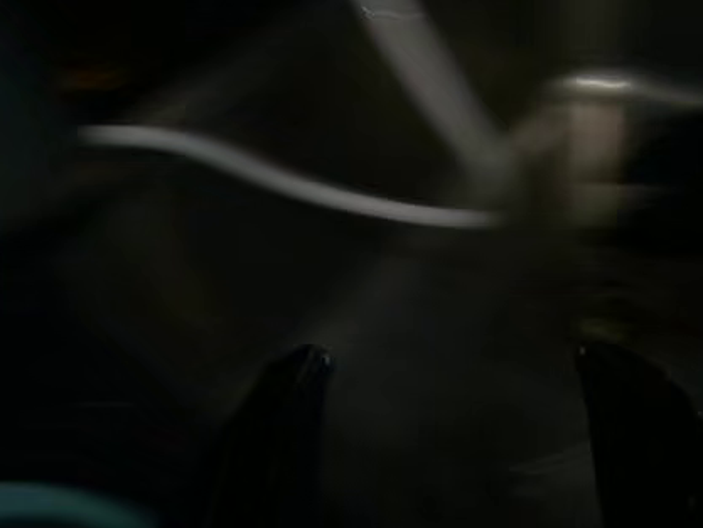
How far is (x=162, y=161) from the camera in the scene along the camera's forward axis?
367 mm

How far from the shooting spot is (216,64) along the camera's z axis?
396mm

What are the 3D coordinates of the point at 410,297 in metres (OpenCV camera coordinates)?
(0.043, 0.025, 0.502)

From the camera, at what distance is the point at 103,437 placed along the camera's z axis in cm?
20.5

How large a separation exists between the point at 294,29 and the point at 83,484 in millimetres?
304

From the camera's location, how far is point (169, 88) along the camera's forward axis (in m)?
0.382

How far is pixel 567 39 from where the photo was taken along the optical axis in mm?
563

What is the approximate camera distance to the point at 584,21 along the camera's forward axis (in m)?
0.555

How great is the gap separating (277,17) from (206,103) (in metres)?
0.074

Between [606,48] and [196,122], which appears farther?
[606,48]

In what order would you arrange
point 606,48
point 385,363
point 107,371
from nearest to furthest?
point 107,371 < point 385,363 < point 606,48

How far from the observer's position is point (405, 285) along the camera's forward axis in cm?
50.7

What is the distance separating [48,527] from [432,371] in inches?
12.65

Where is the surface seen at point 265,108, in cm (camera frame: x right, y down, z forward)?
(-5.0, -9.0, 40.8)

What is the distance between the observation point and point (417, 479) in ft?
1.343

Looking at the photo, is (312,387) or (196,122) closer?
(312,387)

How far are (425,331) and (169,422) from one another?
298mm

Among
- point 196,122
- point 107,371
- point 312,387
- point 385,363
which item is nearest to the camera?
point 312,387

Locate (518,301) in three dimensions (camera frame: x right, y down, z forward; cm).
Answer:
(12.1, 2.7, 49.3)

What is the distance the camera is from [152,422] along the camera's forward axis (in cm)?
20.7

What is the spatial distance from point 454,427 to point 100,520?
0.296m

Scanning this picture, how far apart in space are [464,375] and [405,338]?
0.167 ft
